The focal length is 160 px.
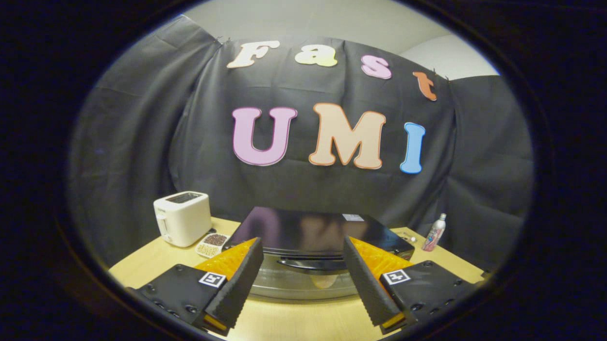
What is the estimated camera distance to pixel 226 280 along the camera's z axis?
0.060 m

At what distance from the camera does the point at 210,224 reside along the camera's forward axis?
1.690ft

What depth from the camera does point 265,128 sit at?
2.212 feet

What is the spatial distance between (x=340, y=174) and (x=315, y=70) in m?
0.626

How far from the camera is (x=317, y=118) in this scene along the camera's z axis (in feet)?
2.203

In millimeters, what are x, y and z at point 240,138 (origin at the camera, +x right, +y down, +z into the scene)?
(-289, -173, 675)

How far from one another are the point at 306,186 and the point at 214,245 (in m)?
0.460

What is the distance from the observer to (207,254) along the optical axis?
34.1 cm

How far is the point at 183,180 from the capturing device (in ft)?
2.223

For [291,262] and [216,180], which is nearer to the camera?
[291,262]

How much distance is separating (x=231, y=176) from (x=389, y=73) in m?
1.089

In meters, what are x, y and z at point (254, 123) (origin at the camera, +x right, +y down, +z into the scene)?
(-0.221, -0.245, 0.673)

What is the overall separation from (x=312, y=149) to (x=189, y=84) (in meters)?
0.857

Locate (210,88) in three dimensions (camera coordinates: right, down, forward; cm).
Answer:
(-50.8, -52.8, 64.7)

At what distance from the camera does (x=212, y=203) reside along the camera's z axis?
2.281 feet

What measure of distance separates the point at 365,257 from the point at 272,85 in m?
0.818

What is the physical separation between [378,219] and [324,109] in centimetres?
67.7

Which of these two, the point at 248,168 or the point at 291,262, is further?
the point at 248,168

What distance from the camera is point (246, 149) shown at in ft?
2.226

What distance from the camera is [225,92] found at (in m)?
0.659

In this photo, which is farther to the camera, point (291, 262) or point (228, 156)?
point (228, 156)
